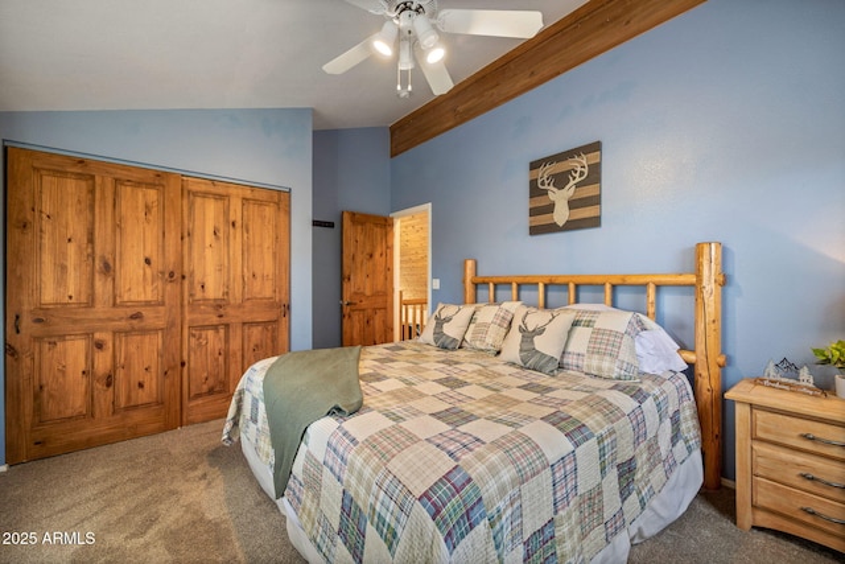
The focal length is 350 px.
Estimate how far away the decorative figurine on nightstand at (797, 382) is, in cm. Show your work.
Endpoints: (755, 380), (826, 394)
Physical size ≈ 36.2 cm
Apparent size = √((826 − 755)² + (394 − 380)²) = 72 px
Distance from the camera = focal length × physical size ÷ apparent size = 350 × 36.2 ÷ 72 = 176.0 cm
